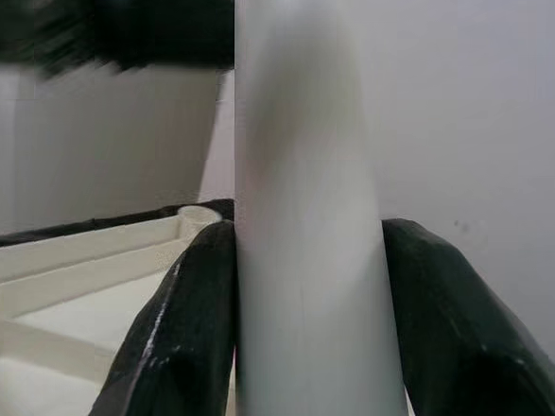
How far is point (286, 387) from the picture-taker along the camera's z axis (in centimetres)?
7.1

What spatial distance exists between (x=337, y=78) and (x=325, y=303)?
48 millimetres

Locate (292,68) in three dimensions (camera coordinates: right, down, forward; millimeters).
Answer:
(3, -30, 83)

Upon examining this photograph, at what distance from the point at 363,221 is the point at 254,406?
0.137 ft

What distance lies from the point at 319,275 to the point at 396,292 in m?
0.017

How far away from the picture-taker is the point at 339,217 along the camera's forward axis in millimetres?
78

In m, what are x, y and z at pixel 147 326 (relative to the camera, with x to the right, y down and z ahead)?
(-0.021, 0.019, 0.062)

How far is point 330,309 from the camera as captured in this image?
0.241ft

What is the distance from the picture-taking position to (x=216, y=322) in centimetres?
6.4

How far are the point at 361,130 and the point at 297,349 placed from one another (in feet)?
0.159

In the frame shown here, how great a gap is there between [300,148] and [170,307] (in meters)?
0.040

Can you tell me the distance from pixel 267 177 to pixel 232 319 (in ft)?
0.097

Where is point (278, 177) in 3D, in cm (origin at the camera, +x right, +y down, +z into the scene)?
(0.0, -0.6, 7.9)

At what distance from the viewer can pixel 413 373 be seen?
0.072m

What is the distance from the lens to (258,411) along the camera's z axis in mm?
73

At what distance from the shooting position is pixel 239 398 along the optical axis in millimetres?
77

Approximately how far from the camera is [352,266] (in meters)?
0.077

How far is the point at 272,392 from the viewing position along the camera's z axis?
0.235 ft
